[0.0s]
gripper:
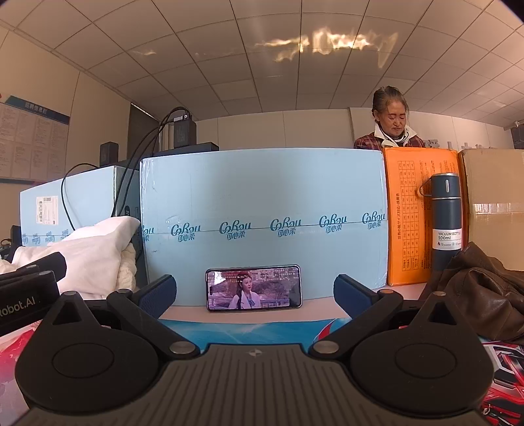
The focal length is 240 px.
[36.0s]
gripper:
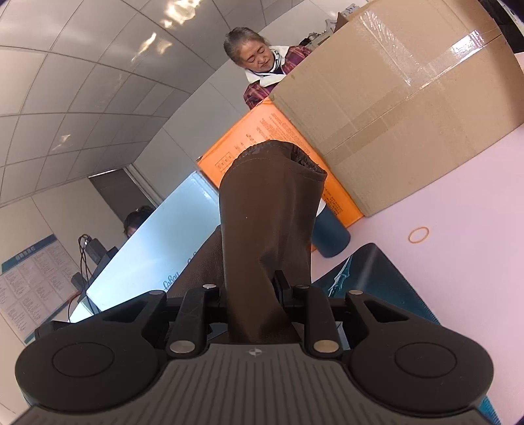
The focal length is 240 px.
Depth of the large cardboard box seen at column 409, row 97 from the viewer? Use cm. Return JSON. {"answer_cm": 27.4}
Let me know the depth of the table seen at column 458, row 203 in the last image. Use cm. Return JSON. {"answer_cm": 24.3}
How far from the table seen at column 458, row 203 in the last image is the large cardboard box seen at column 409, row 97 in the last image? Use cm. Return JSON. {"answer_cm": 16.7}
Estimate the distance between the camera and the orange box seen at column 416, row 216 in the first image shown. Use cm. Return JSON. {"answer_cm": 42.7}
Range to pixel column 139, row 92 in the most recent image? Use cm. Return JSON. {"answer_cm": 262.9}
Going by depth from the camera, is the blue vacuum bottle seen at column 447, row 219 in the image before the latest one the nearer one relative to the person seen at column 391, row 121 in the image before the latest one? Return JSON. {"answer": true}
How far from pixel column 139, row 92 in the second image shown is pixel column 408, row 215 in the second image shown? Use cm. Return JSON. {"answer_cm": 329.8}
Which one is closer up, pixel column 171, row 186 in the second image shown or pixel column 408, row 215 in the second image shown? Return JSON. {"answer": "pixel column 408, row 215 in the second image shown"}
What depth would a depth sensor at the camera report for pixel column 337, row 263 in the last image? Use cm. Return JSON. {"answer_cm": 38.4}
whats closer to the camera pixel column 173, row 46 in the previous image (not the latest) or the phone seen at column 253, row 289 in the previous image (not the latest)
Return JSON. {"answer": "phone seen at column 253, row 289 in the previous image (not the latest)"}
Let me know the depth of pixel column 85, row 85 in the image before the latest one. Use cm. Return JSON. {"answer_cm": 208.8}
